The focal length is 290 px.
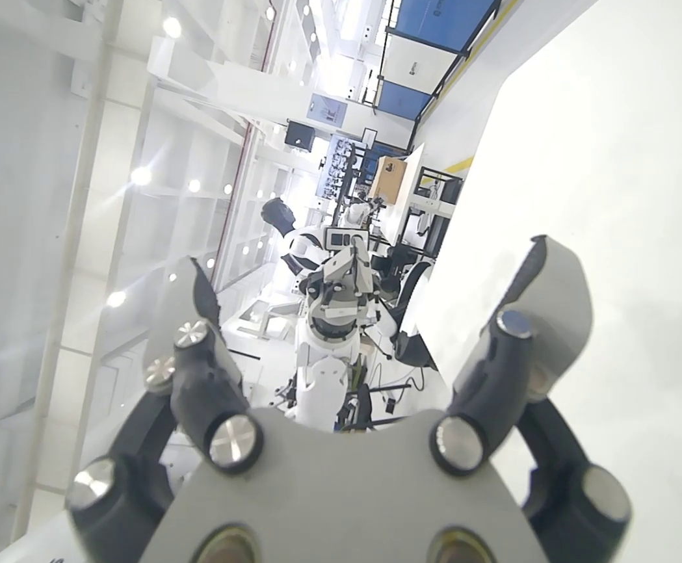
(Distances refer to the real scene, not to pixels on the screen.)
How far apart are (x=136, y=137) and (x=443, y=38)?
133.75 inches

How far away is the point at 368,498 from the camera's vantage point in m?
0.063

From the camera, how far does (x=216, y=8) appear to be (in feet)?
10.955

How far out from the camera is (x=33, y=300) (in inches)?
126.76

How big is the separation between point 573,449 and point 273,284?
600.5cm

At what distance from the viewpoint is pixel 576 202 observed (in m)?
0.273

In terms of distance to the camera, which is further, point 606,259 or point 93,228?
point 93,228

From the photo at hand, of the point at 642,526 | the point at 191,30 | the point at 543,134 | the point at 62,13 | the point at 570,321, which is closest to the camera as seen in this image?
the point at 570,321

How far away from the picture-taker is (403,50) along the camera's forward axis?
3.152m

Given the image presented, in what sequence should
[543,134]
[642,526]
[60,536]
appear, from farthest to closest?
[60,536], [543,134], [642,526]

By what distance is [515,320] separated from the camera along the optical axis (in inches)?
2.88

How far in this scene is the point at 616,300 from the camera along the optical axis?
21.9 centimetres

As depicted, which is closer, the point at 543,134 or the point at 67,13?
the point at 543,134

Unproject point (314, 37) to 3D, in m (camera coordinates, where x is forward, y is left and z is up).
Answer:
(4.735, 0.494, 4.478)

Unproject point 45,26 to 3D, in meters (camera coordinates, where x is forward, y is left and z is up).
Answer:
(2.308, 2.376, 2.072)

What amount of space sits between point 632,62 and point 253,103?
4.258 m

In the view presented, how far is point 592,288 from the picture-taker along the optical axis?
0.795ft

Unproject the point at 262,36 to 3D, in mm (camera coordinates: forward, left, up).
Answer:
(4193, 1238, 3891)

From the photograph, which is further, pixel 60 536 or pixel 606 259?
pixel 60 536

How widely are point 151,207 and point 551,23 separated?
4.431 meters

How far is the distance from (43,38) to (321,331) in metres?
3.686

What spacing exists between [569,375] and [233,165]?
547.2 cm

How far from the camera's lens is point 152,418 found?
0.086 meters
